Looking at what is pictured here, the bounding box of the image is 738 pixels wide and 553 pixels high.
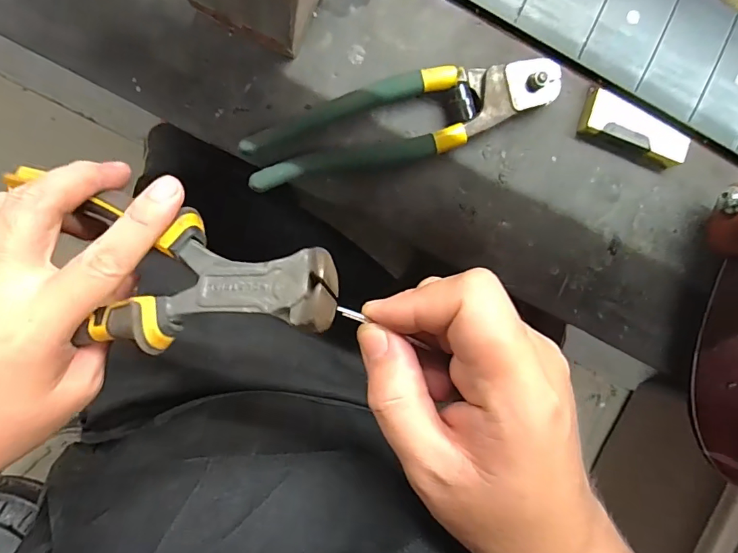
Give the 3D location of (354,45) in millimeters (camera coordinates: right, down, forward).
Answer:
(-9, -143, 275)

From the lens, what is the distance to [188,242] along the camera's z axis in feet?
0.75

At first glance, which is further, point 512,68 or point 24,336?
point 512,68

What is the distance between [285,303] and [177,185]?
3.22 inches

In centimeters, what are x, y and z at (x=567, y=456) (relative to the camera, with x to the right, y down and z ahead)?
(7.6, 6.9, 17.1)

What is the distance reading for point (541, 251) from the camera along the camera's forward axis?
28.9 centimetres

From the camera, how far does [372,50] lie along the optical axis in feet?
0.91

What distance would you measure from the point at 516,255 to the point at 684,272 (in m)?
0.12

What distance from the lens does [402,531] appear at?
0.694 ft

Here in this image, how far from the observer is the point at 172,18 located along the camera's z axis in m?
0.26

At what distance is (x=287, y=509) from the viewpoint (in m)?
0.23

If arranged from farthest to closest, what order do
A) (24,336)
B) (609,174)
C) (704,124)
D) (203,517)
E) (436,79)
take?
1. (609,174)
2. (436,79)
3. (203,517)
4. (24,336)
5. (704,124)

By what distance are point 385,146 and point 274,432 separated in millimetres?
212

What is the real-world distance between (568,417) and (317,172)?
7.41 inches

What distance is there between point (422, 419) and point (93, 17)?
0.29m

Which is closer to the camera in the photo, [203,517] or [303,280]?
[303,280]

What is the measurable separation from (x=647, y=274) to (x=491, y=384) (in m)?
0.20

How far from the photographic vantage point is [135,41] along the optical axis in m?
0.26

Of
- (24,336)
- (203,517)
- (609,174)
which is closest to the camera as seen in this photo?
(24,336)

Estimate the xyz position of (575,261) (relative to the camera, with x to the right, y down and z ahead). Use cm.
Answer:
(13.5, -1.0, 29.2)

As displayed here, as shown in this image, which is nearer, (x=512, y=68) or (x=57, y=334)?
(x=57, y=334)

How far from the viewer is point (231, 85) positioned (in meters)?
0.27

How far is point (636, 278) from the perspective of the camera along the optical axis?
0.29 m
